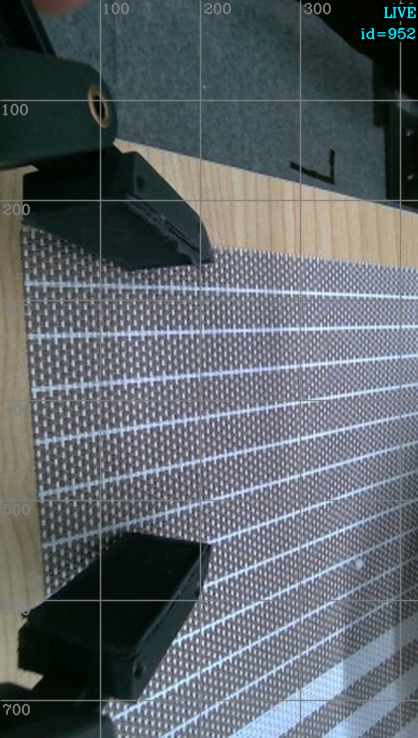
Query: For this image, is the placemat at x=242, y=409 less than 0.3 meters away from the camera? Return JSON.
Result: {"result": true}
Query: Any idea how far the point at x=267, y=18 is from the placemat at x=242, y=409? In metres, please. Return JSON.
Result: {"result_m": 1.203}
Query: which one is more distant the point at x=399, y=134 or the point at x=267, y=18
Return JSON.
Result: {"result": "point at x=399, y=134"}
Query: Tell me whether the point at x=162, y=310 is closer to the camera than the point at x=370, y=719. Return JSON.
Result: {"result": true}
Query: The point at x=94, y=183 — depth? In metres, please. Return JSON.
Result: {"result_m": 0.062}
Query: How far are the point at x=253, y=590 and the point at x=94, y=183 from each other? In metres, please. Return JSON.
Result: {"result_m": 0.123}
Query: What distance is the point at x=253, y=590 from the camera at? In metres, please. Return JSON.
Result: {"result_m": 0.122}
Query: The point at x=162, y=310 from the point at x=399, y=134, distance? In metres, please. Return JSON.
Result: {"result_m": 1.397}
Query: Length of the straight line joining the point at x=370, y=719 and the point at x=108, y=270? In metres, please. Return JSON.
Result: {"result_m": 0.196}
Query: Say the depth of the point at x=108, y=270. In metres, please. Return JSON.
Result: {"result_m": 0.100}
